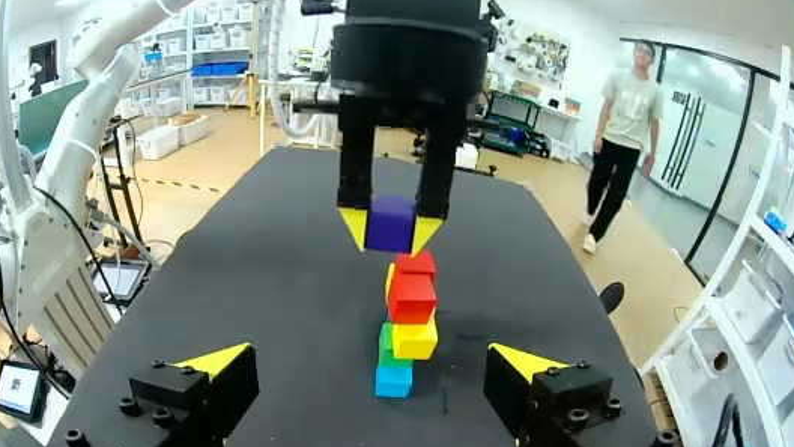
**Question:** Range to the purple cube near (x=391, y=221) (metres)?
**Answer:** 0.217 m or so.

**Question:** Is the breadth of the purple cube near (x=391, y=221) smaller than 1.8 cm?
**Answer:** No.

